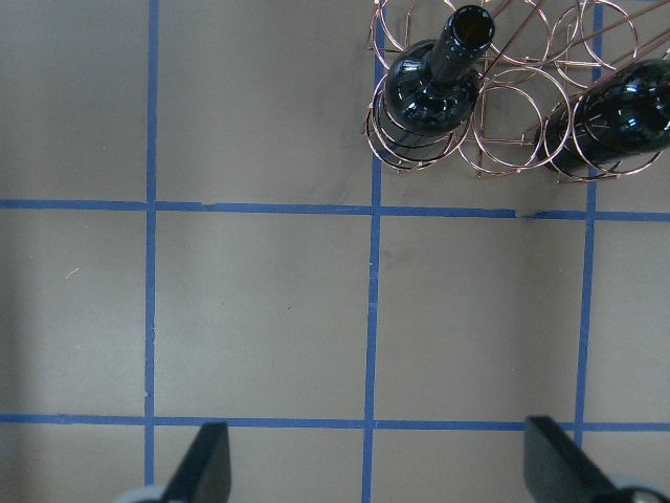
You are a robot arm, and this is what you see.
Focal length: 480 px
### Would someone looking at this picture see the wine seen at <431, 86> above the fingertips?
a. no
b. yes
b.

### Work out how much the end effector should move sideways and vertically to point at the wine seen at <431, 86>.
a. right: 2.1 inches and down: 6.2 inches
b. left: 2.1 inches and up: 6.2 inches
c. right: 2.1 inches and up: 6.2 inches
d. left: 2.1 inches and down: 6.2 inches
c.

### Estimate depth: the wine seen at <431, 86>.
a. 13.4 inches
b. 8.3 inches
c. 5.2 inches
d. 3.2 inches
a.

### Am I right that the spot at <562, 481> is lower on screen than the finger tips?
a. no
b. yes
b.

